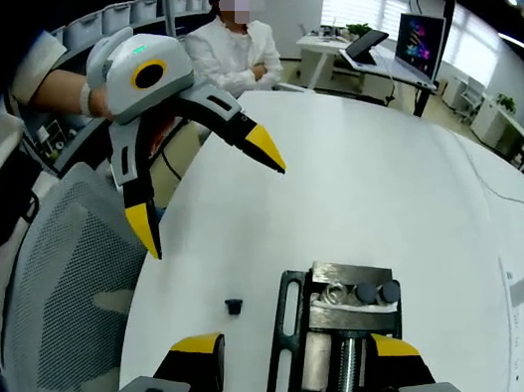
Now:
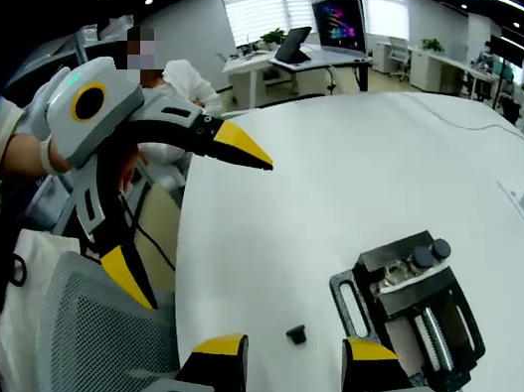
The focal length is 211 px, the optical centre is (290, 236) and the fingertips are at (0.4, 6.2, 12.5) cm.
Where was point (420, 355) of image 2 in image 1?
[326, 377]
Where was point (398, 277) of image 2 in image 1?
[337, 298]
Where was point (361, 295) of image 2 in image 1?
[302, 298]
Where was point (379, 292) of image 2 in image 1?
[313, 302]
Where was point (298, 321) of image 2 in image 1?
[241, 295]
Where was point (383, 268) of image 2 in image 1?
[327, 284]
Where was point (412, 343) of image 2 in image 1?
[325, 362]
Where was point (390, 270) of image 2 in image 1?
[331, 288]
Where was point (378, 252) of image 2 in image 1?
[330, 267]
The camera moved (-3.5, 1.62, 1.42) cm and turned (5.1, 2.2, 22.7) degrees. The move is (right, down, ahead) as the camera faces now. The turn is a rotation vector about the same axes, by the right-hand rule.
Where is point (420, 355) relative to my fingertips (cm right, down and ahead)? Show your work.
Match in image 1: (326, 377)
Lens distortion: too large to triangulate
Estimated depth: about 13.2 cm
Right of the camera: about 10.9 cm
Down from the camera: about 10.1 cm
From the fingertips = (right, down, depth) - fingertips = (10.9, 10.1, 13.2) - (0.4, 6.2, 12.5) = (10.5, 3.9, 0.7) cm
Between the fingers? no
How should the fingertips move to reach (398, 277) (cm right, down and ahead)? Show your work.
Match in image 1: (337, 298)
Lens distortion: too large to triangulate
Estimated depth: about 15.3 cm
Right of the camera: about 8.7 cm
Down from the camera: about 3.3 cm
From the fingertips = (right, down, depth) - fingertips = (8.7, 3.3, 15.3) - (0.4, 6.2, 12.5) = (8.3, -2.9, 2.8) cm
Between the fingers? no
